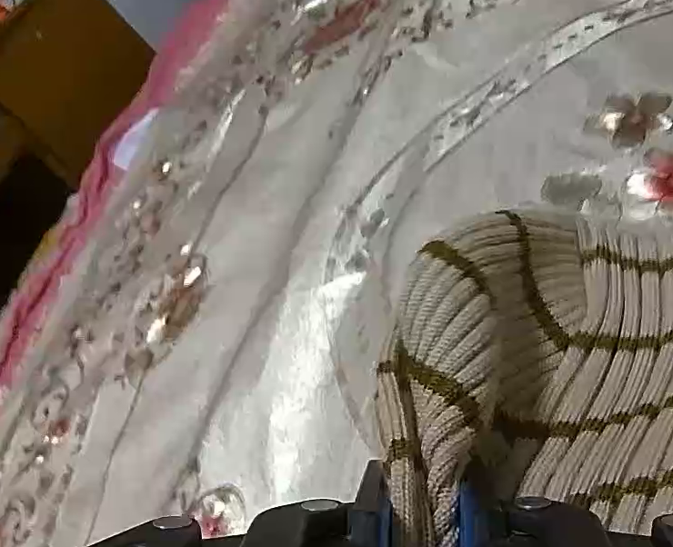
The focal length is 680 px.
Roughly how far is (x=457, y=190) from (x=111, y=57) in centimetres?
117.4

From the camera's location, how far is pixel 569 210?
0.261 meters

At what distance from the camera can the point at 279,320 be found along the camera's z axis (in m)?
0.319

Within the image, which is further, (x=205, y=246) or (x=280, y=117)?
(x=280, y=117)

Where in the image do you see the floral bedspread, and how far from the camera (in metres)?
[514, 65], 0.348 metres

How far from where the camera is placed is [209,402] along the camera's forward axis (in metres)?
0.330

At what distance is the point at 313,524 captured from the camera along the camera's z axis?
89mm

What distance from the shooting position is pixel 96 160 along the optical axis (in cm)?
76.1

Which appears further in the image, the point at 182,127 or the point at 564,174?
the point at 182,127

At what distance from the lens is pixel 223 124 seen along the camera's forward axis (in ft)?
1.874

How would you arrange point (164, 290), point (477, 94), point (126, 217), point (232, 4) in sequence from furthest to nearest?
point (232, 4) → point (126, 217) → point (164, 290) → point (477, 94)

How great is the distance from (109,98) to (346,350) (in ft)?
3.789

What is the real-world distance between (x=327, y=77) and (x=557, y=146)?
9.92 inches

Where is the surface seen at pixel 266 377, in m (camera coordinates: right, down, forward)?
(-0.032, 0.046, 0.301)

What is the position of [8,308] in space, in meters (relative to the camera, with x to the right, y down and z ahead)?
(-0.365, 0.034, 0.693)

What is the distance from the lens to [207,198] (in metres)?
0.492

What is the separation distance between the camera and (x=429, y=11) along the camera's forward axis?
0.431m

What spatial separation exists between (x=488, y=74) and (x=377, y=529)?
308 millimetres
